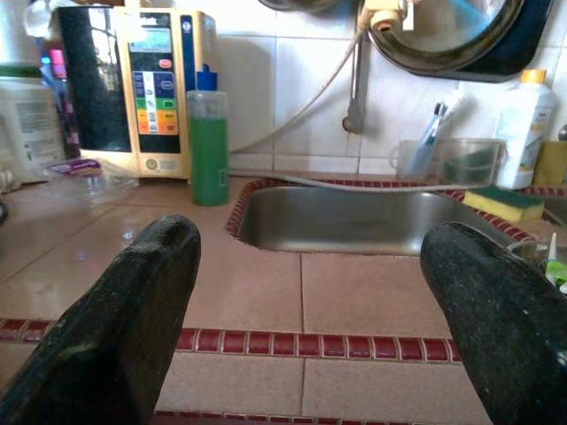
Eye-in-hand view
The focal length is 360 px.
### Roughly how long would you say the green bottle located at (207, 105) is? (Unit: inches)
6 inches

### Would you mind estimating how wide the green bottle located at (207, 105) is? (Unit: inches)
2 inches

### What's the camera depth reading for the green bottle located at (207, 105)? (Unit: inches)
20 inches

